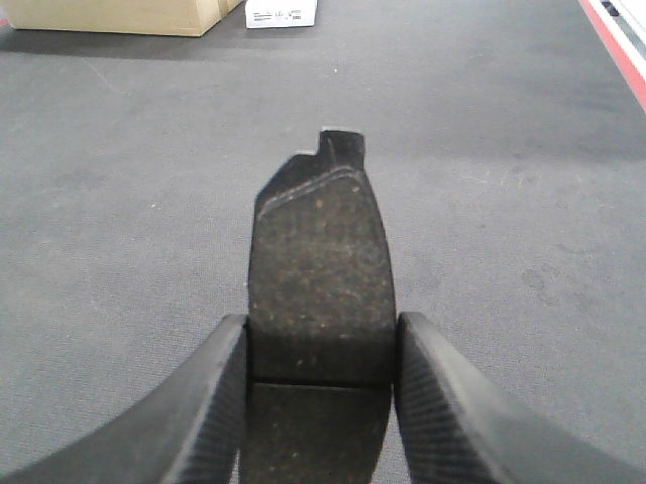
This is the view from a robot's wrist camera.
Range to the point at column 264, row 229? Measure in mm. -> around 113 millimeters
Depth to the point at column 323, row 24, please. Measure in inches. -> around 40.2 inches
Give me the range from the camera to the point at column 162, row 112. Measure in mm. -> around 767 millimeters
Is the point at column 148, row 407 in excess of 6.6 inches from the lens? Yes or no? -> no
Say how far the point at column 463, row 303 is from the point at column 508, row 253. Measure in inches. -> around 3.3 inches
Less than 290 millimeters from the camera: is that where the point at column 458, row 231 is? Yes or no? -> no
